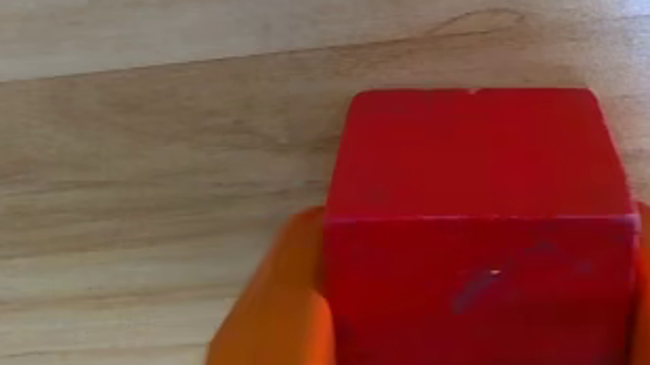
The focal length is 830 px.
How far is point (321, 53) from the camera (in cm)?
13.6
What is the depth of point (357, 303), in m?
0.109
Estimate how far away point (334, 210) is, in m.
0.105
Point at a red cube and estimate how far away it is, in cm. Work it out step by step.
Location: (474, 254)
Edges: (323, 265), (640, 265)
Apparent span = 640 - 323 = 317 px
Physical span: about 4.1 cm
Distance from the camera = focal length * physical span / apparent span = 830 * 4.1 / 317 = 10.7 cm
